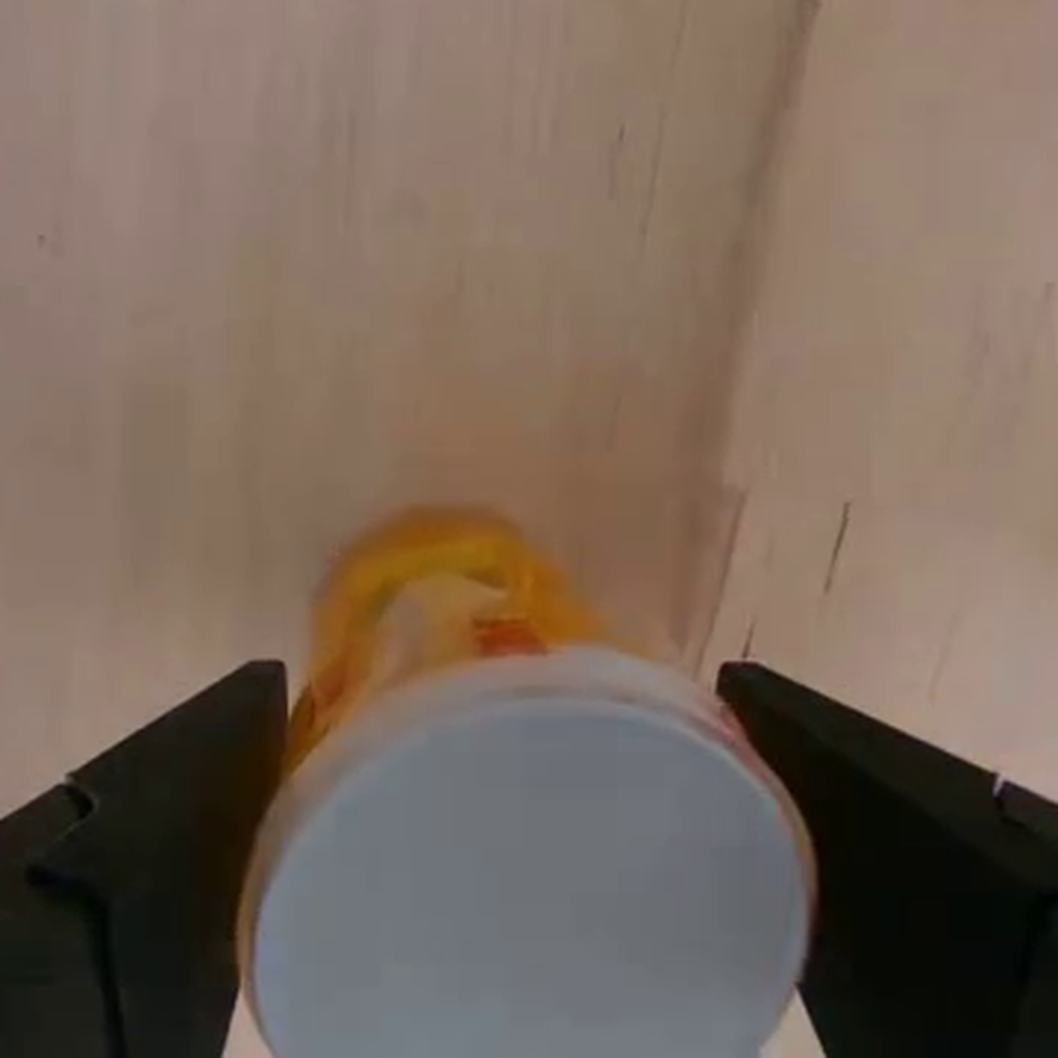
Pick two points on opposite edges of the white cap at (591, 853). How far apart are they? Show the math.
Physical size: about 4.3 cm
Edge pixels: (257, 853), (806, 853)
Size in the image = 806 - 257 = 549 px
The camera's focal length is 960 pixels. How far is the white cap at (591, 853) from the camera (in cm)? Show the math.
Distance from the camera = focal length * physical size / size in the image = 960 * 4.3 / 549 = 7.5 cm
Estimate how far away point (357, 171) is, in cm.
12.0
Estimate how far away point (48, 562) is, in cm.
13.1
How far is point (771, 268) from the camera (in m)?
0.128
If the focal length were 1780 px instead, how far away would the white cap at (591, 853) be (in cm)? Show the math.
Distance from the camera = focal length * physical size / size in the image = 1780 * 4.3 / 549 = 13.9 cm
